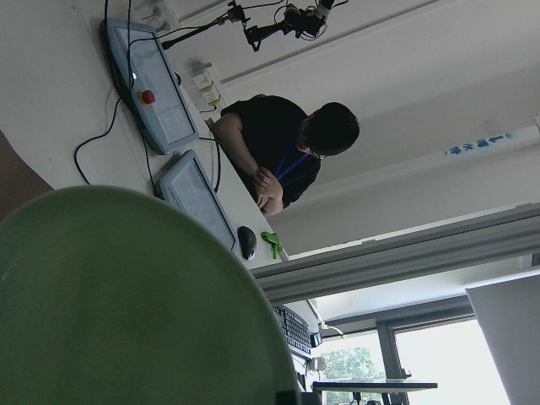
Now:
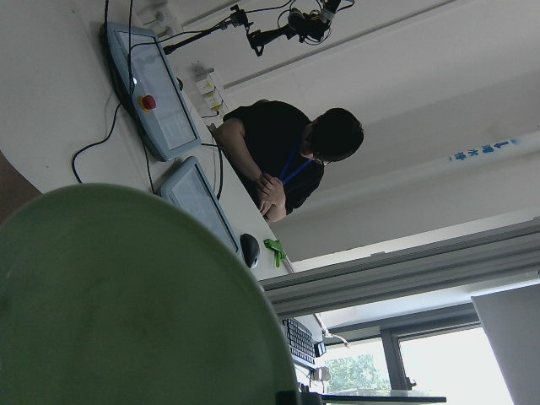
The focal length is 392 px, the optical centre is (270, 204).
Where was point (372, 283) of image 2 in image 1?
[363, 269]
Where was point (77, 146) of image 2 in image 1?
[78, 139]
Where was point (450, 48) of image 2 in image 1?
[445, 43]
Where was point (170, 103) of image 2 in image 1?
[168, 98]
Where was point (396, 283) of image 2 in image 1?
[385, 269]
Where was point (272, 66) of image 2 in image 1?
[269, 61]
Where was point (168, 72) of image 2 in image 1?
[166, 67]
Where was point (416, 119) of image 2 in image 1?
[412, 113]
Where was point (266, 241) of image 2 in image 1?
[263, 234]
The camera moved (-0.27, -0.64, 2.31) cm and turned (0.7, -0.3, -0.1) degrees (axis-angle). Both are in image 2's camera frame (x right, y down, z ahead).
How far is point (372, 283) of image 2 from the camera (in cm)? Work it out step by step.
Same point in image 1: (363, 269)
Lens distortion: small
With the camera's turn undone = (363, 269) rotated by (-0.7, 0.3, 0.1) degrees = (365, 274)
Parallax in y = 274 - 283 = -9 px, too small to triangulate
Depth by eye ~ 47.7 cm
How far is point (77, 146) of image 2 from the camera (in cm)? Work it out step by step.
Same point in image 1: (78, 139)
Lens distortion: small
With the camera's turn undone = (78, 139) rotated by (-0.7, 0.3, 0.1) degrees = (81, 144)
Parallax in x = 81 - 77 = 4 px, too small to triangulate
Depth by eye ~ 65.1 cm
